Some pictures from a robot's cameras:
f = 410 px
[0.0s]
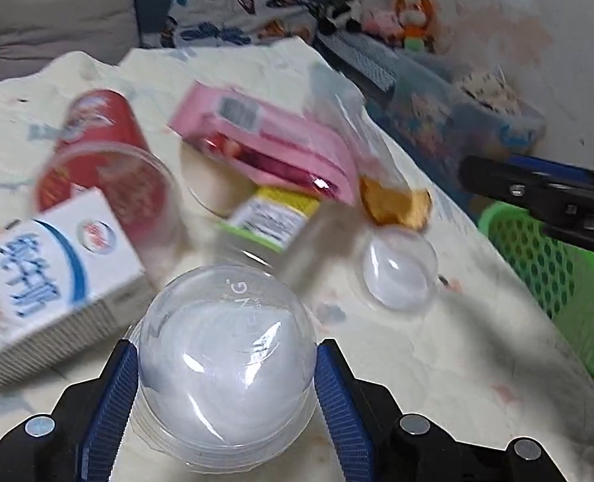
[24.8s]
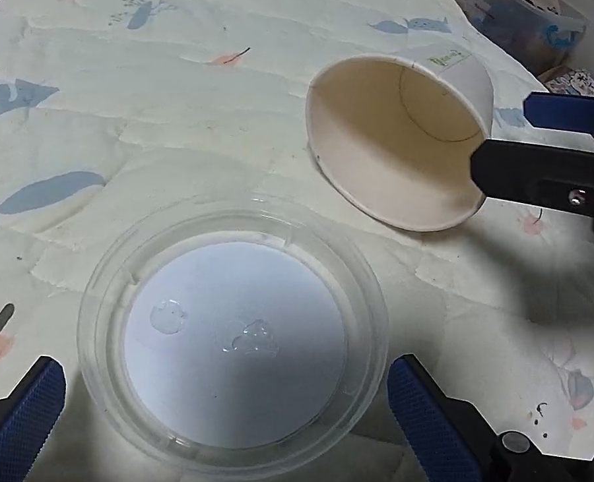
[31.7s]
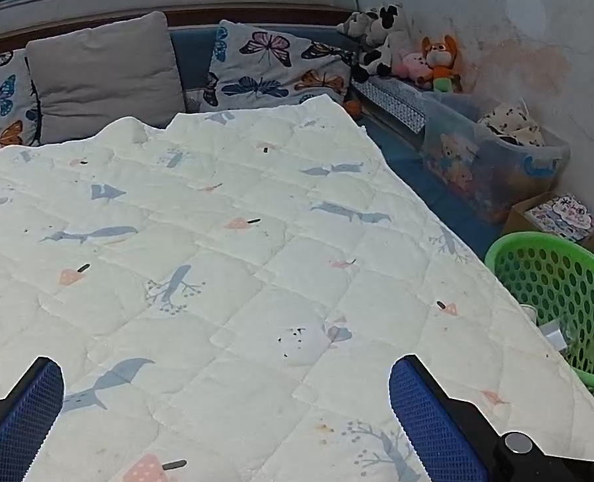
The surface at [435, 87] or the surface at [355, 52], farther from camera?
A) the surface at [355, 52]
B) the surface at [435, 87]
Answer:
A
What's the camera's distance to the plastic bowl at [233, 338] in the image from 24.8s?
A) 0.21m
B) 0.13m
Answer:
B
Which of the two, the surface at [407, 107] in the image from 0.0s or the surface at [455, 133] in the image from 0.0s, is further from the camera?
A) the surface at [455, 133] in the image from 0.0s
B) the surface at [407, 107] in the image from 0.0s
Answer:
B
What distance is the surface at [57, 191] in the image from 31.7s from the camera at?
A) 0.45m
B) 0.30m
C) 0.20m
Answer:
A
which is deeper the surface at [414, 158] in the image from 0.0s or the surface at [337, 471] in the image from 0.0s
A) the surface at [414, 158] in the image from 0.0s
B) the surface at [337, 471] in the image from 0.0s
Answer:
A
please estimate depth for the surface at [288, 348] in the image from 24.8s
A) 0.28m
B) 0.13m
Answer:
B
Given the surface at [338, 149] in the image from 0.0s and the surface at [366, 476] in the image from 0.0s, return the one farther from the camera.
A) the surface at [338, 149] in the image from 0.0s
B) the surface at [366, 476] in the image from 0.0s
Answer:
A
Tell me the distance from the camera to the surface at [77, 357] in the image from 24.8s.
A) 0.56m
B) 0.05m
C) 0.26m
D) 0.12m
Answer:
D
